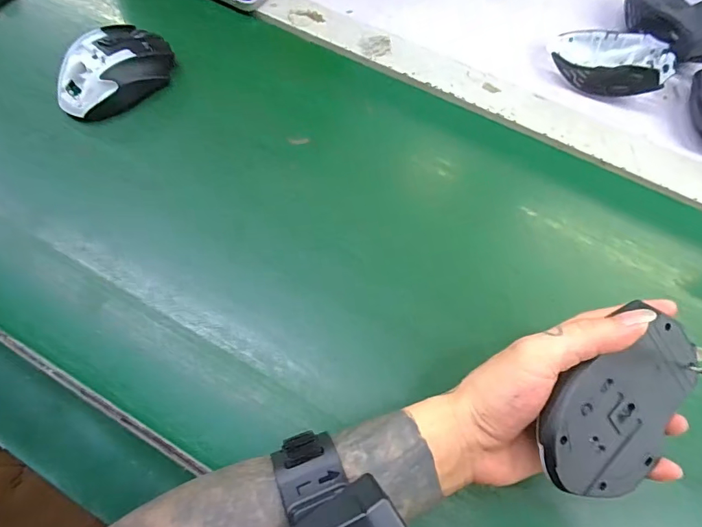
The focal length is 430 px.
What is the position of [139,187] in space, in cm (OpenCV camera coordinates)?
(-18.8, -6.7, 36.9)

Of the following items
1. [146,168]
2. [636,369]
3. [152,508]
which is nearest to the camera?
[152,508]

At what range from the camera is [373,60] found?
457 millimetres

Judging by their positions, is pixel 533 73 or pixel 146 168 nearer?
pixel 146 168

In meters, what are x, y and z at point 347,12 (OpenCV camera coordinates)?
(-0.007, -0.284, 0.491)

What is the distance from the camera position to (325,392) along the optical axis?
12.32 inches

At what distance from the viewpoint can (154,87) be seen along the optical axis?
409 millimetres

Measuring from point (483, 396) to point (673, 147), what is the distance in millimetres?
375

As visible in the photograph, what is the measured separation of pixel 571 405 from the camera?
9.03 inches

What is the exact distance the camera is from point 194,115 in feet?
1.329

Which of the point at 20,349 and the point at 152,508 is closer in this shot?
the point at 152,508

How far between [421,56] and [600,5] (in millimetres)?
248

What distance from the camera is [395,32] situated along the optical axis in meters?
0.477

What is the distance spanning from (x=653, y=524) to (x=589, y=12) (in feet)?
1.726

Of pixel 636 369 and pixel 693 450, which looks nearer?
pixel 636 369

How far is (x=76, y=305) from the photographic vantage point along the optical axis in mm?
314

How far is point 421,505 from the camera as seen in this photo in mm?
242

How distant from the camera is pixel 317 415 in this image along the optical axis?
11.94 inches

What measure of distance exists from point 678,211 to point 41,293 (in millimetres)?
555

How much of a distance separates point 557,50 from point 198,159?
1.283 feet

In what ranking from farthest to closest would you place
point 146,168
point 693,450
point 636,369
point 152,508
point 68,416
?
1. point 146,168
2. point 693,450
3. point 68,416
4. point 636,369
5. point 152,508

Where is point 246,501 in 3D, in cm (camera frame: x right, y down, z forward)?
(-5.4, 12.2, 21.5)

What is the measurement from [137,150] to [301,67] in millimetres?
188
